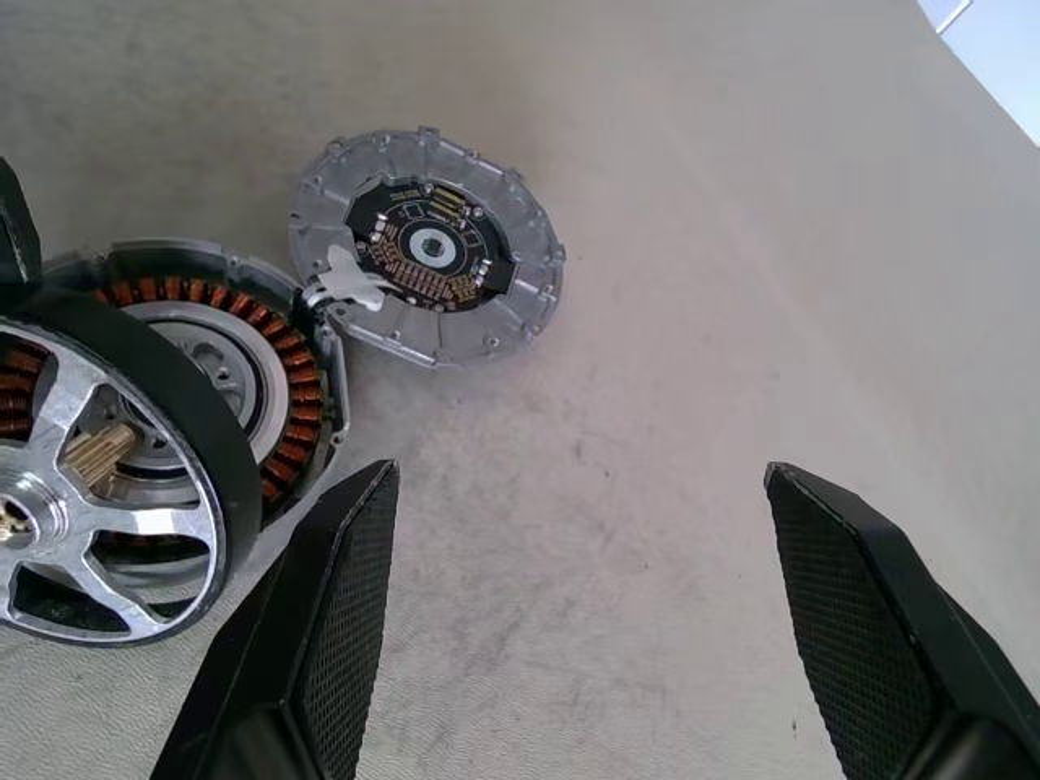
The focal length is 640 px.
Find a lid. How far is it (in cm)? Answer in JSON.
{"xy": [428, 247], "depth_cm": 21.1}
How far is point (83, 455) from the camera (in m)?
0.126
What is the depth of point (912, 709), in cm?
6.6
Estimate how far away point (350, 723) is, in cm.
7.6
